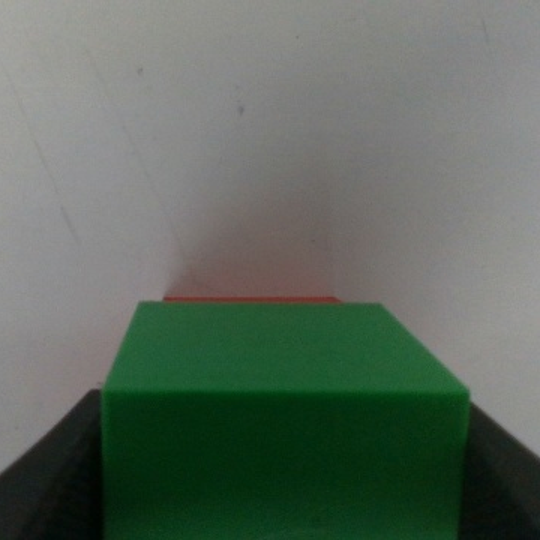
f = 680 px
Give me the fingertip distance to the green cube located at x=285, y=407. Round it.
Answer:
0.02 meters.
